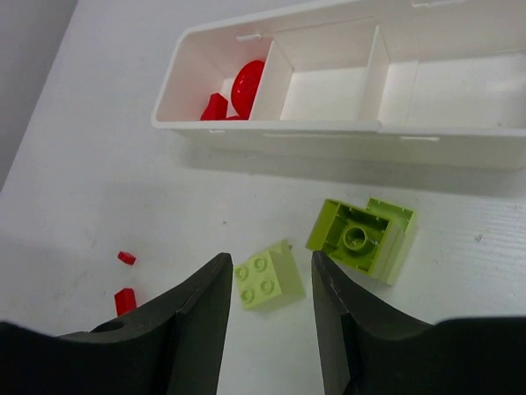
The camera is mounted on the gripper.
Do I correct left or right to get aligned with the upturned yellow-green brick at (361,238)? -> Going by the photo, right.
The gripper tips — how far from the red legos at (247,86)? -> Looks like 20.2 centimeters.
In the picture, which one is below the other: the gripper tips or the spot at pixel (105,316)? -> In the picture, the spot at pixel (105,316) is below the gripper tips.
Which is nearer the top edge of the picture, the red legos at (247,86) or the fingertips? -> The red legos at (247,86) is closer to the top edge than the fingertips.
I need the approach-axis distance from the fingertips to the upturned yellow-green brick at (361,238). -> Around 3.0 centimeters to go.
